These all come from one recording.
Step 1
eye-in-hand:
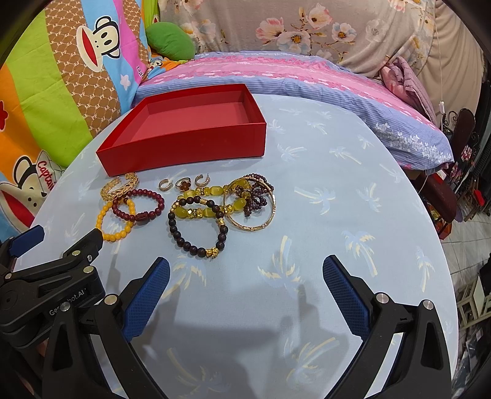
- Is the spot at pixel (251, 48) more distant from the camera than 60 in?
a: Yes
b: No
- b
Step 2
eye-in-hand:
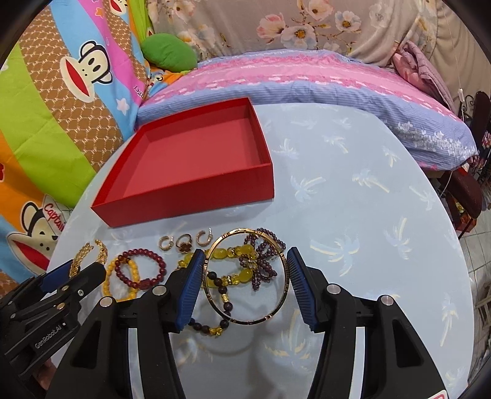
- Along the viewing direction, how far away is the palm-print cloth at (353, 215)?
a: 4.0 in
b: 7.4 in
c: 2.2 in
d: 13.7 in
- b
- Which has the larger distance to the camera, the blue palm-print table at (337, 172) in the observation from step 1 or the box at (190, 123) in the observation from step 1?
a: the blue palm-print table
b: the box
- b
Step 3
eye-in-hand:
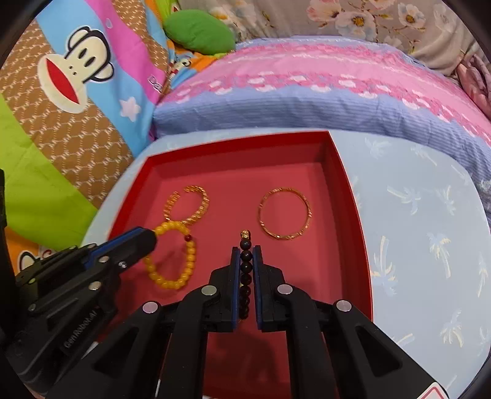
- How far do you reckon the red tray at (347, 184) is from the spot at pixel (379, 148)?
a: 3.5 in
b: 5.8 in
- b
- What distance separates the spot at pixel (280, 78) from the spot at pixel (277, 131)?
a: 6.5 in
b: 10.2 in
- a
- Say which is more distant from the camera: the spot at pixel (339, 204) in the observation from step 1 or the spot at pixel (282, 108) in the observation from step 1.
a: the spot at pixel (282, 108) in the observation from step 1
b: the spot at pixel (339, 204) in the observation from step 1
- a
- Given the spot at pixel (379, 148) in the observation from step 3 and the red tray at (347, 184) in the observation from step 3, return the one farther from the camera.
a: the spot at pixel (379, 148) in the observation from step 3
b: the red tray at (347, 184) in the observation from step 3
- a
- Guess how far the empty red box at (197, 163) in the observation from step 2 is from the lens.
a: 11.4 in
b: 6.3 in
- a
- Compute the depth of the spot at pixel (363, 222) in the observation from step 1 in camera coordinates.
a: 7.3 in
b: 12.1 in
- a
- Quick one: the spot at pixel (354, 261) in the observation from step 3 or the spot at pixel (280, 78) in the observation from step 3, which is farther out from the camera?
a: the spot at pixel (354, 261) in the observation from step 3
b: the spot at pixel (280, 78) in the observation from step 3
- b
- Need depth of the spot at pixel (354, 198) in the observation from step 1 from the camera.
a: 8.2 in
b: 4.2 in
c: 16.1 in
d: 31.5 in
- a
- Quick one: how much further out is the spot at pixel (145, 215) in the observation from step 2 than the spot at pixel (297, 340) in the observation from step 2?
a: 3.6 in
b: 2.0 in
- a
